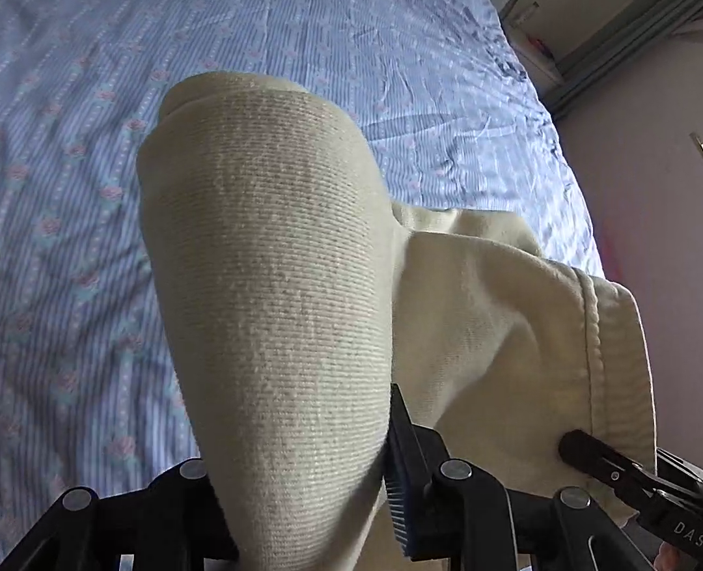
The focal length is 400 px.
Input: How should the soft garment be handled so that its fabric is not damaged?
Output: Grip gently without stretching it.
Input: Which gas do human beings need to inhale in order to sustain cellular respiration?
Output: Human beings need to inhale oxygen to sustain cellular respiration.
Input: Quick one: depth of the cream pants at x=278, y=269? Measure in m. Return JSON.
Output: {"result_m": 0.073}
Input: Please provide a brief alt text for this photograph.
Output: A black gripper holds a cream garment above a blue striped floral bedsheet.
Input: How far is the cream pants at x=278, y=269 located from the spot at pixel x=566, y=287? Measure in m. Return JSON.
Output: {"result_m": 0.169}
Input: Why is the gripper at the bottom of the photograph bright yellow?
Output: The gripper is not yellow; it is black with round grey fasteners.
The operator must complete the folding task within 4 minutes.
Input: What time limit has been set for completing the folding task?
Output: 4 minutes
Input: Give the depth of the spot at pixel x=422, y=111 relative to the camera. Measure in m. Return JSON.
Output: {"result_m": 0.614}
